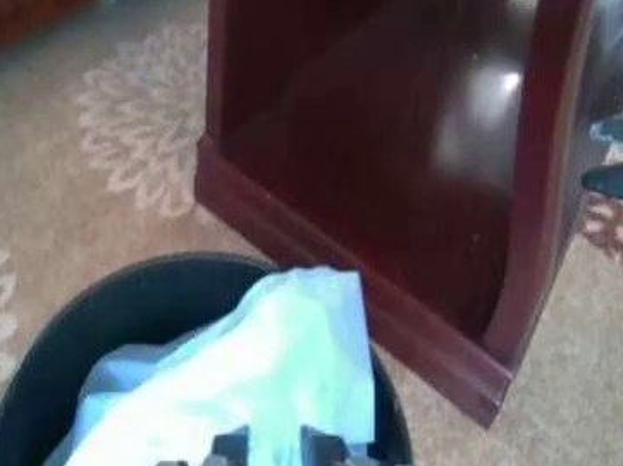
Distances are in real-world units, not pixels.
The segment joining pixel column 81, row 90 and pixel column 305, row 36 has a length of 37.2 centimeters.
Pixel column 37, row 9 appears at a camera distance of 82.7 centimeters.
The camera sees pixel column 305, row 36 at a depth of 84.3 centimeters.
Depth comparison of pixel column 398, row 262 and pixel column 92, row 109: the farther is pixel column 92, row 109.
The estimated depth of pixel column 30, row 16 from the camera is 81.9 centimeters.
Of pixel column 81, row 90 and pixel column 420, row 281, the more remote from the camera is pixel column 81, row 90.
Straight-line distance, pixel column 92, row 109 to pixel column 37, row 9: 13.5 centimeters.
